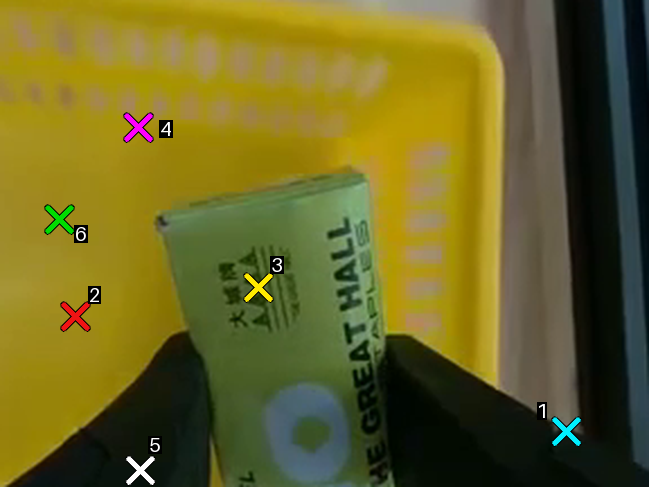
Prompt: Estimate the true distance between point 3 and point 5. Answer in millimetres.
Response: 34 mm

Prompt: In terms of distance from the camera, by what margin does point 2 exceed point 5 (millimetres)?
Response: 106 mm

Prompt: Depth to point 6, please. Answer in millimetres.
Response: 174 mm

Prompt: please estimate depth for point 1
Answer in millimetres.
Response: 79 mm

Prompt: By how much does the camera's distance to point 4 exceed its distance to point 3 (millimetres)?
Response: 76 mm

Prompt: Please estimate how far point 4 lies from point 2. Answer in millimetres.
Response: 48 mm

